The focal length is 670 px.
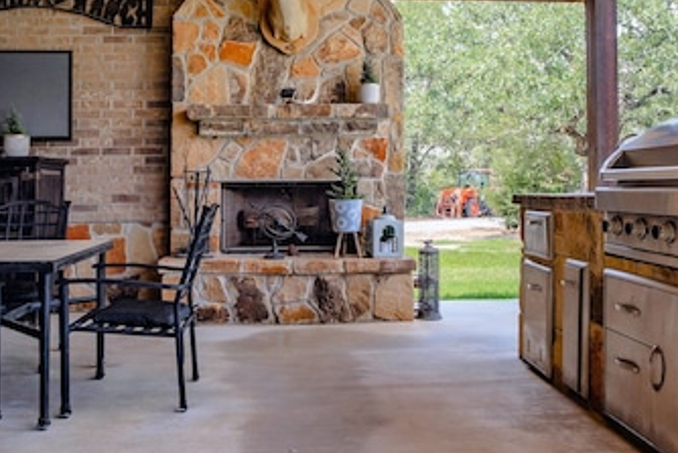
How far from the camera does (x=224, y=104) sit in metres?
5.00

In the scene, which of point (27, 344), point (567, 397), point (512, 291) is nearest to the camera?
point (567, 397)

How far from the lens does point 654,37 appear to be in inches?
312

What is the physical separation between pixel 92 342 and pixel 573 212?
9.90 feet

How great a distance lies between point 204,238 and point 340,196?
205 cm

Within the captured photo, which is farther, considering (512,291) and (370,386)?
(512,291)

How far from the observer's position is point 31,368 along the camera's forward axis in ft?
12.0

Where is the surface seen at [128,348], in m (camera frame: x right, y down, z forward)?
(-1.29, 0.74, 4.15)

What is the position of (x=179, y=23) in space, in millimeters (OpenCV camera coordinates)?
(-1210, -1545, 5028)

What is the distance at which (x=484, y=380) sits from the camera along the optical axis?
342 centimetres

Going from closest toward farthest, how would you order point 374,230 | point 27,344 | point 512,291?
point 27,344 → point 374,230 → point 512,291

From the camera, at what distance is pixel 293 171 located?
16.9ft

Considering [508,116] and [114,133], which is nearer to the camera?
[114,133]

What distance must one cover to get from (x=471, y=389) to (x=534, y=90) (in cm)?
580

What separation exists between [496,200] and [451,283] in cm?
271

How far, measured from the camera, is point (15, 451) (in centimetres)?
248

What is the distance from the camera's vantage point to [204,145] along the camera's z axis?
5.10 meters

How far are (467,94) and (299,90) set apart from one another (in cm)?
429

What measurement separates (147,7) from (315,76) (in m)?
1.48

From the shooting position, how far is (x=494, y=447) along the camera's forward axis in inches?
99.8

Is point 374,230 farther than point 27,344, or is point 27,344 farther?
point 374,230

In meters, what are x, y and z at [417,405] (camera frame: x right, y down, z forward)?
(0.35, 0.79, 3.03)

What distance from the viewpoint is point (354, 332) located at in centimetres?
463
